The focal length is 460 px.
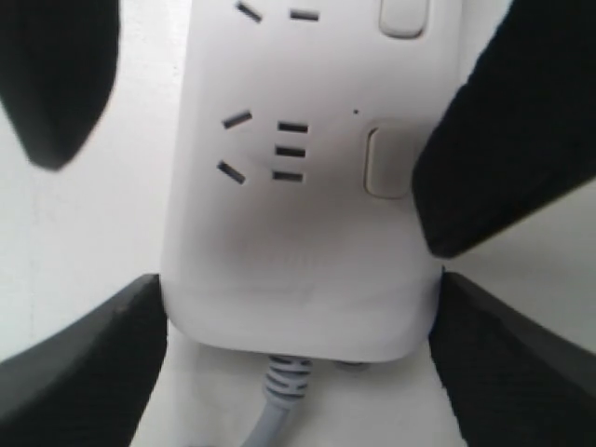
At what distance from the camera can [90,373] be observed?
0.269ft

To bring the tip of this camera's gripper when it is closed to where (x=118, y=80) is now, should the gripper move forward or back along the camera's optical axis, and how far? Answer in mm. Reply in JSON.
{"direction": "forward", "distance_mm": 26}

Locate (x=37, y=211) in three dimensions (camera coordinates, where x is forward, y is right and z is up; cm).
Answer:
(14.1, -7.9, -0.3)

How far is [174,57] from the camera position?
0.482 ft

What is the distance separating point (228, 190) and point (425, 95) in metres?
0.054

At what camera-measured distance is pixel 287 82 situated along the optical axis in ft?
0.372

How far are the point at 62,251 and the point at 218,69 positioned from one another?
7.5 cm

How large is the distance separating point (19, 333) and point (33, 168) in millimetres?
50

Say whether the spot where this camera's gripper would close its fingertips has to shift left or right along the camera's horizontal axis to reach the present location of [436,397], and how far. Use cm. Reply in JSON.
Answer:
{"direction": "right", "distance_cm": 3.1}

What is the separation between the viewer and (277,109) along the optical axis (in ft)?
0.370

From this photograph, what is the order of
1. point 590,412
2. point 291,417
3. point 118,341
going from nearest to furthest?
point 590,412, point 118,341, point 291,417

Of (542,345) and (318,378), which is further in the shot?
(318,378)

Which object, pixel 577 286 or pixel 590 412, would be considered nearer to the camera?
pixel 590 412

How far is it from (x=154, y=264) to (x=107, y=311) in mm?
44

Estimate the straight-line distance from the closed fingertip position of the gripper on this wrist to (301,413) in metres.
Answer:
0.037

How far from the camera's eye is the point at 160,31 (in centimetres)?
14.7

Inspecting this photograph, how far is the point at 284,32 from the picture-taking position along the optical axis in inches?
4.50

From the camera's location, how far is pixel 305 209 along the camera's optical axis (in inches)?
4.37

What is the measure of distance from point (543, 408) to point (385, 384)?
69mm

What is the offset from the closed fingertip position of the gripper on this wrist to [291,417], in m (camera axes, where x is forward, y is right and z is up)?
(0.019, -0.003, -0.032)

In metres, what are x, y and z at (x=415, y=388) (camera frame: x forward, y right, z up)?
(0.140, 0.036, -0.056)

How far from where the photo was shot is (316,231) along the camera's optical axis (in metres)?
0.111

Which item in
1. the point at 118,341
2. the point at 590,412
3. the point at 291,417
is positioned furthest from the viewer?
the point at 291,417

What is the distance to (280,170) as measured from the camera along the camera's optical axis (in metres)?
0.112

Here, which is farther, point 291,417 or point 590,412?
point 291,417

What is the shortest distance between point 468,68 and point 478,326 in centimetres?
8.9

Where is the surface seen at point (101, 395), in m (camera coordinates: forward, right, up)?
(0.083, -0.035, -0.034)
